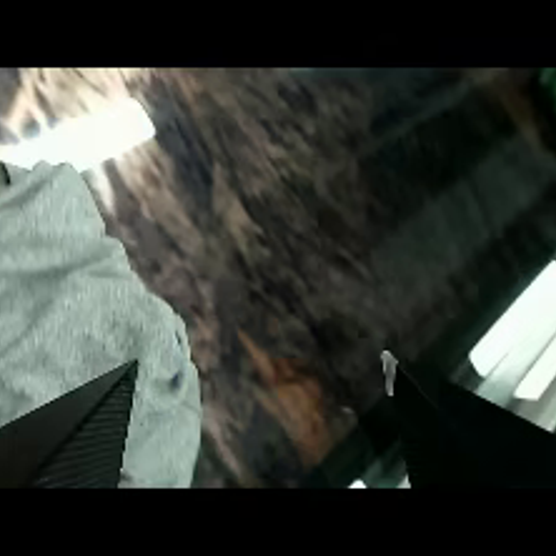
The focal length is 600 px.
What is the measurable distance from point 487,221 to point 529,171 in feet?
0.352

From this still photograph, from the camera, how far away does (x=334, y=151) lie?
1.845ft

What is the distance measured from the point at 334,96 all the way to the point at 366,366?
0.256 metres

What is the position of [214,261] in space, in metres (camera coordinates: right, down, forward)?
(-0.051, -0.013, 0.476)

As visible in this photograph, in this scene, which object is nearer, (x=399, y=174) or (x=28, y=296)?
(x=28, y=296)

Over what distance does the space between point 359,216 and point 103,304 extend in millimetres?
270

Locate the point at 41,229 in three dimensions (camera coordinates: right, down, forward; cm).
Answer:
(-15.1, -3.1, 38.1)

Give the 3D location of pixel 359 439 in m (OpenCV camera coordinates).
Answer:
(0.074, 0.147, 0.545)

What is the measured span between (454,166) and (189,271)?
13.44 inches

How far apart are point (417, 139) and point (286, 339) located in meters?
0.265

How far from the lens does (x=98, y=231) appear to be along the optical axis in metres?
0.411

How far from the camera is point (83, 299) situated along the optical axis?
1.275 ft

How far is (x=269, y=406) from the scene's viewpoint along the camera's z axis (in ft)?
1.621

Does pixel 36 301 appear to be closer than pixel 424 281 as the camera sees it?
Yes

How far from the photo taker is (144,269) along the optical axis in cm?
44.1

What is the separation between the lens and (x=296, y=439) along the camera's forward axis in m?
0.508

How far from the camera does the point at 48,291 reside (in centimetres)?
38.3

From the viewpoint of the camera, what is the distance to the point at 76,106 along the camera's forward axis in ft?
1.397

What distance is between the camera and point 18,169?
39.4 centimetres

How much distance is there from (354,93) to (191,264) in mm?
251
